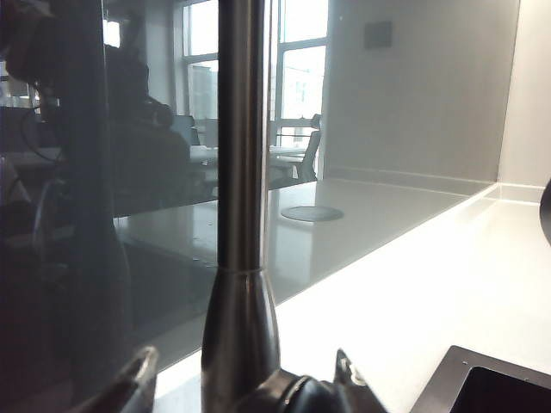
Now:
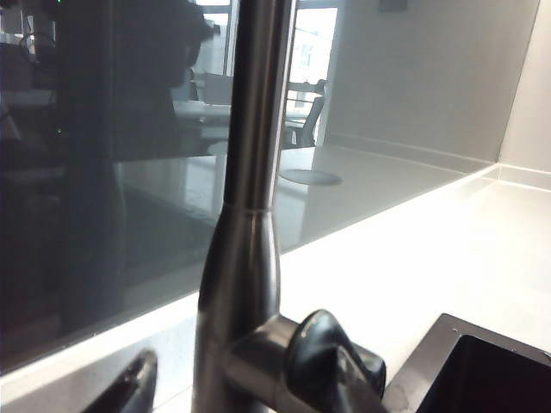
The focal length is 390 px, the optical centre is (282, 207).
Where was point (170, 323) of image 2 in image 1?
[178, 383]
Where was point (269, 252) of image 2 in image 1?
[264, 309]
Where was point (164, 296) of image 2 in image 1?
[172, 355]
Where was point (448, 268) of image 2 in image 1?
[455, 296]
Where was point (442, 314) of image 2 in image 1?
[452, 346]
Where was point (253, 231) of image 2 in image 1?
[248, 291]
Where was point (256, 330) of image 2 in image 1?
[259, 388]
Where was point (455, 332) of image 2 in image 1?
[465, 365]
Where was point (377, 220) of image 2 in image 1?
[379, 255]
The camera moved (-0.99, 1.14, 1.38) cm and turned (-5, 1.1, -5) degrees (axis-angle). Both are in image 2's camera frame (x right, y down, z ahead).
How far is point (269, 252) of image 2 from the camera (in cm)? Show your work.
In image 1: (264, 309)
Lens distortion: small
With the camera's turn undone = (264, 309) rotated by (5, -1.1, 5) degrees = (250, 271)
Disparity in x = 250 - 269 = -19 px
Pixels from centre = 250 - 282 = -32 px
Depth = (focal length * move right - pixels from centre * move ahead) / disparity = (390 * (-0.99) - (-32) * 1.38) / (-19) = (-386.1 - (-44.16)) / (-19) = -341.94 / (-19) = 18.0 cm
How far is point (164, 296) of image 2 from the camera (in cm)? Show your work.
In image 1: (172, 355)
Lens distortion: small
With the camera's turn undone = (172, 355) rotated by (5, -1.1, 5) degrees = (156, 308)
Disparity in y = 308 - 296 = 12 px
Pixels from centre = 308 - 207 = 101 px
Depth = (focal length * move down - pixels from centre * move ahead) / disparity = (390 * 1.14 - 101 * 1.38) / 12 = (444.6 - 139.38) / 12 = 305.22 / 12 = 25.4 cm
